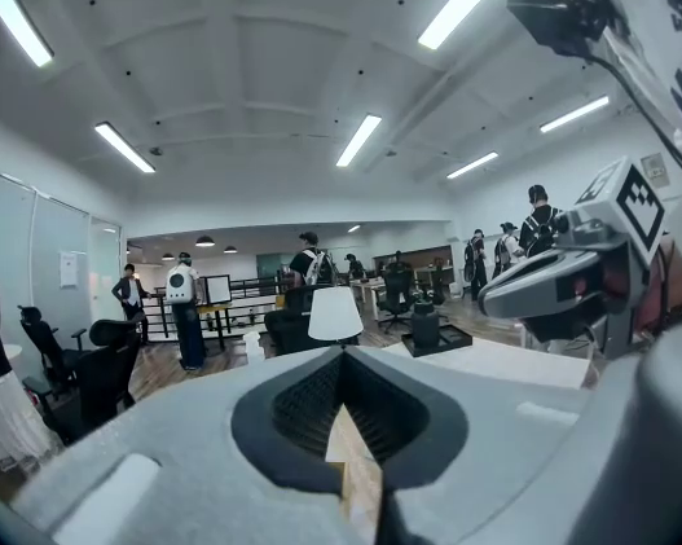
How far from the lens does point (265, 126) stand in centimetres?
270.6

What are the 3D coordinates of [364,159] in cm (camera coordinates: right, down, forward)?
(52.2, -252.9, 395.0)

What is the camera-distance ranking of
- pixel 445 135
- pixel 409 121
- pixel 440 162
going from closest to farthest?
pixel 409 121 < pixel 445 135 < pixel 440 162

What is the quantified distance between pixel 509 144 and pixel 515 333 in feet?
12.72

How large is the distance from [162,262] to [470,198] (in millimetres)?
8233

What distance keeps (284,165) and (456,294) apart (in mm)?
4948

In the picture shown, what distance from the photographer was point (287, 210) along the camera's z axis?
3606 mm

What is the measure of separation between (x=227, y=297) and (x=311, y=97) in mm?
3313

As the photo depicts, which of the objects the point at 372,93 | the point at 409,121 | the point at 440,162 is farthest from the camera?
the point at 440,162

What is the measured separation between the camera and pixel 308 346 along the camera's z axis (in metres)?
1.04

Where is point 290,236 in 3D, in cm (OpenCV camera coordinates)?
(-135.3, -95.7, 507.2)

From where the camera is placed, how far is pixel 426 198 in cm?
465.6

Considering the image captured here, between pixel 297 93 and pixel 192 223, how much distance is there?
2.85 m

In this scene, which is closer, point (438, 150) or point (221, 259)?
point (438, 150)

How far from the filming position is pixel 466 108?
86.00 inches

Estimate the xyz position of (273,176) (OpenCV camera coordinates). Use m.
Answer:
(-1.352, -1.886, 3.501)

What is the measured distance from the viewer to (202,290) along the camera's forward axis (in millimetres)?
2610

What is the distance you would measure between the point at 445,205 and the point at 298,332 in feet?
17.73

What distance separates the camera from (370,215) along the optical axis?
164.90 inches

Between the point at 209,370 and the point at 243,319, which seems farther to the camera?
the point at 243,319

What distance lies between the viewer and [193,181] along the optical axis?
300.2 cm

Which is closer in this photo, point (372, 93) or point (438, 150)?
point (372, 93)

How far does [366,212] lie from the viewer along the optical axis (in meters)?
4.17
